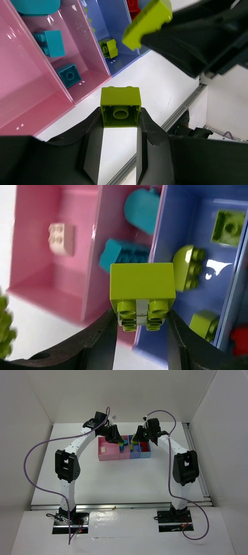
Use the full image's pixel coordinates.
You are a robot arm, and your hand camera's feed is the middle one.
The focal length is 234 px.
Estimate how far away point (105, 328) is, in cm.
10.9
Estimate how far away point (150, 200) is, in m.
0.25
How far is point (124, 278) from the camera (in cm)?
12.1
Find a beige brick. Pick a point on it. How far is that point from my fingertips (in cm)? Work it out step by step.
Where the fingertips would meet: pixel (141, 314), depth: about 14.9 cm
Beige brick: pixel (60, 238), depth: about 33.9 cm
Ahead = object depth - fingertip depth = 33.9 - 14.9 = 19.0 cm
Right of the fingertips: about -12.5 cm
Down from the fingertips: about -8.6 cm
Total distance = sqrt(ahead^2 + right^2 + down^2) = sqrt(19.0^2 + (-12.5)^2 + (-8.6)^2) = 24.3 cm
